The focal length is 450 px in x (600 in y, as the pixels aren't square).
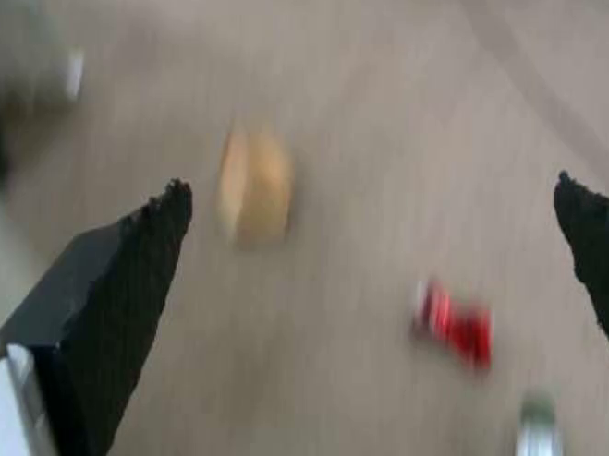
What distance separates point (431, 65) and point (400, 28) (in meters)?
0.130

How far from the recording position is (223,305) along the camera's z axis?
60.9 cm

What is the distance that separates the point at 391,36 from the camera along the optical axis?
3.300 feet

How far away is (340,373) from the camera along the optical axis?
1.829 ft

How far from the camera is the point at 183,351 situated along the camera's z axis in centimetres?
57.2

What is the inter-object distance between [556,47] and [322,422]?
35.14 inches

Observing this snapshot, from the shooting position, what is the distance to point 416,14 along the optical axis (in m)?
1.072

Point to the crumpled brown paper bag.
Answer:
(255,186)

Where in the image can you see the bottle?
[539, 445]

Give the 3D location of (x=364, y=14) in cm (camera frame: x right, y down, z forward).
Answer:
(14.8, -38.9, 106.5)

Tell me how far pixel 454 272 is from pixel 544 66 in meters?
0.553

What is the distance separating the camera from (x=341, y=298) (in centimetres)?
61.6

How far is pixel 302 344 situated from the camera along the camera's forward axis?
0.578 m

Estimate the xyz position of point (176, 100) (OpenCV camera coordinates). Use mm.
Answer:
(-236, -180, 853)

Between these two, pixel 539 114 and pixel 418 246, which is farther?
pixel 539 114

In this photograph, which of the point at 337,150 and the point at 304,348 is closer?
the point at 304,348

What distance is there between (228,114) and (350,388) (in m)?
0.456

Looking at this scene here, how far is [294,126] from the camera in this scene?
32.20 inches

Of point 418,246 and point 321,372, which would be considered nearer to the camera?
point 321,372
